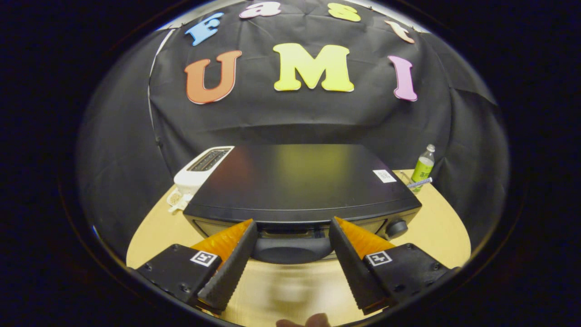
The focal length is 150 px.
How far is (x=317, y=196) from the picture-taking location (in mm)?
182

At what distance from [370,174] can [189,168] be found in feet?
1.343

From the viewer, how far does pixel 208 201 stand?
16.9 centimetres

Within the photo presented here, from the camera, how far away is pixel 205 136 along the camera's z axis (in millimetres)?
582

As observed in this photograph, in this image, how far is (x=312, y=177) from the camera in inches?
8.72

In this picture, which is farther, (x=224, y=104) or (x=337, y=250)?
(x=224, y=104)

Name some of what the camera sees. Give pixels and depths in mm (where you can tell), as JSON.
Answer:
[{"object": "black toaster oven", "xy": [299, 181], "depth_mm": 212}, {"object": "white slot toaster", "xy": [202, 170], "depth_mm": 297}, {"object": "dark curved handle", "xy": [290, 248]}, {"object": "thin striped stick", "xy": [420, 183]}, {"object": "wooden table", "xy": [435, 231]}, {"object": "round knob", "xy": [396, 227], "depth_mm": 150}]

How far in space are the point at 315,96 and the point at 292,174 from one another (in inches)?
18.45

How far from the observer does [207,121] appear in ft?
1.809

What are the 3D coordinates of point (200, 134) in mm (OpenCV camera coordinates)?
(-444, -172, 572)

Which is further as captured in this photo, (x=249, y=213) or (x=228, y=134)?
(x=228, y=134)

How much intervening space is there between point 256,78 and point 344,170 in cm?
56.0

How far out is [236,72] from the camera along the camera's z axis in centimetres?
46.7

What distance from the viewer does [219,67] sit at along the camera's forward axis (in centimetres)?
43.9

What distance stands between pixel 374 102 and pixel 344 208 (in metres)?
0.605

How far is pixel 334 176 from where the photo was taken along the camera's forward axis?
0.721ft

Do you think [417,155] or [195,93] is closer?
[195,93]

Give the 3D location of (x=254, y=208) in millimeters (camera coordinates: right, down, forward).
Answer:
(-48, 58, 164)
